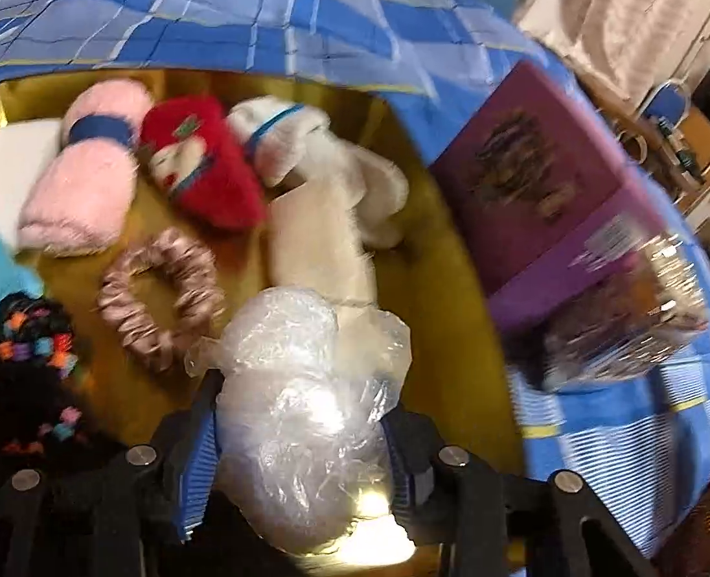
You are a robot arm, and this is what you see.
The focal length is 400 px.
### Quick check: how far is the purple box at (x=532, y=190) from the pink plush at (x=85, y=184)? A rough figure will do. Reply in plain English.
8 in or so.

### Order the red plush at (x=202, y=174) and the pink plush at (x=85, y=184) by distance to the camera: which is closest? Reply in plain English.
The nearer one is the pink plush.

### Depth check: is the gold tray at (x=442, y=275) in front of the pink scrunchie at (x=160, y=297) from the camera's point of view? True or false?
false

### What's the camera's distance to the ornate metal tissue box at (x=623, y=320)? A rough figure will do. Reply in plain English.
7 in.

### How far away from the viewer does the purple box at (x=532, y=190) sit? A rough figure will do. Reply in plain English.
I'd estimate 7 in.

